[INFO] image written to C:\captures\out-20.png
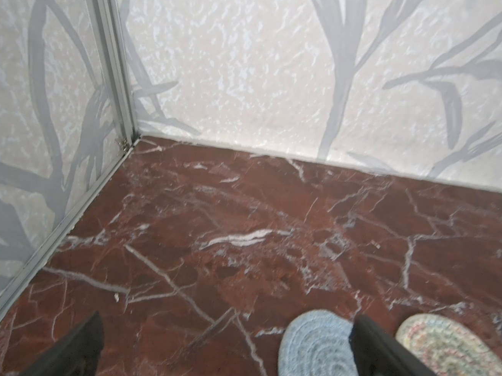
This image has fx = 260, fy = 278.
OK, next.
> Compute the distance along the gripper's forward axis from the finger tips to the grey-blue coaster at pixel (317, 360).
Along the tool axis, the grey-blue coaster at pixel (317, 360) sits beyond the tool tip by 3.2 inches.
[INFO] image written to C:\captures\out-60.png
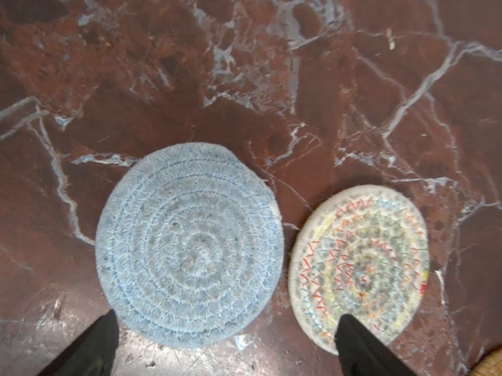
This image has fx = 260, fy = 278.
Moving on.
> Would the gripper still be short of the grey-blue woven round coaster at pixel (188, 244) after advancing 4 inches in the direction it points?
nope
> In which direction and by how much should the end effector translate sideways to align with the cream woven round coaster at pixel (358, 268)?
In the left-right direction, the cream woven round coaster at pixel (358, 268) is displaced from the claw by 3.4 inches to the right.
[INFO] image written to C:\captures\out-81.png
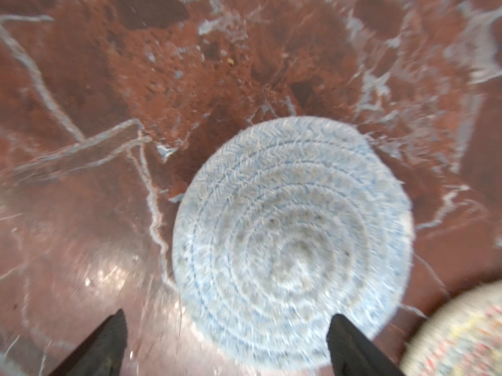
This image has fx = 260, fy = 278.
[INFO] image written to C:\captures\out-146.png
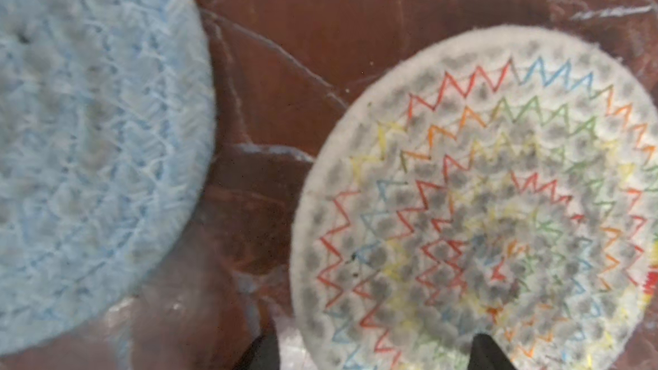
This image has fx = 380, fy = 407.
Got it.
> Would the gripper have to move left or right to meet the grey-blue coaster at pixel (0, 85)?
The lateral correction needed for the grey-blue coaster at pixel (0, 85) is to the left.
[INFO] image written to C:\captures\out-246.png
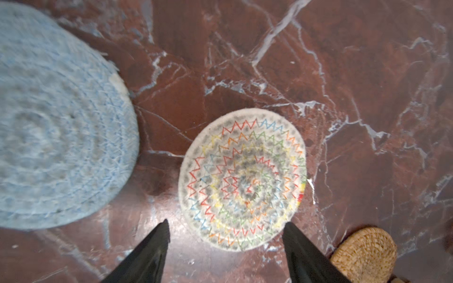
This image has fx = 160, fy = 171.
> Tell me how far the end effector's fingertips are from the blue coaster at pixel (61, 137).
The blue coaster at pixel (61, 137) sits 4.1 inches from the gripper's fingertips.
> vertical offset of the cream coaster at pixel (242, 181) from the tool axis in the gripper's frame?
The vertical component of the cream coaster at pixel (242, 181)'s offset from the gripper axis, in the wrist image, is 0.4 inches up.
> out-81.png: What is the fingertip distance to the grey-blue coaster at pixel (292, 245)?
Distance from the claw tips to the grey-blue coaster at pixel (292, 245) is estimated at 1.7 inches.
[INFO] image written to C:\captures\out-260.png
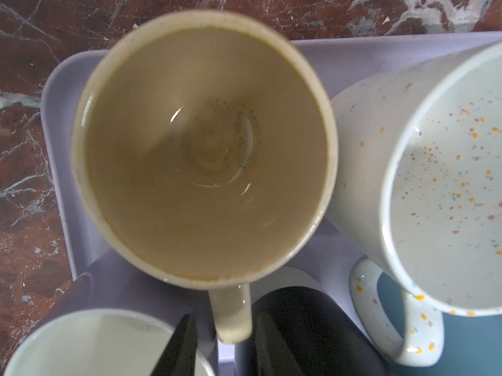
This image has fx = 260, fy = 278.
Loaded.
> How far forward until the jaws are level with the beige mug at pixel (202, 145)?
Along the gripper's pointing direction, the beige mug at pixel (202, 145) lies ahead of the fingertips by 3.1 inches.
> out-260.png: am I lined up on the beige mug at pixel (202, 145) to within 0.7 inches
nope
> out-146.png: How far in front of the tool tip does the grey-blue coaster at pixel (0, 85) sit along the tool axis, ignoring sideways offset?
The approach-axis offset between the TCP and the grey-blue coaster at pixel (0, 85) is 0.2 inches.
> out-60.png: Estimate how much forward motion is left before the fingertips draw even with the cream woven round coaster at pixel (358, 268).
For the fingertips to be even with the cream woven round coaster at pixel (358, 268), the arm must advance 2.5 inches.
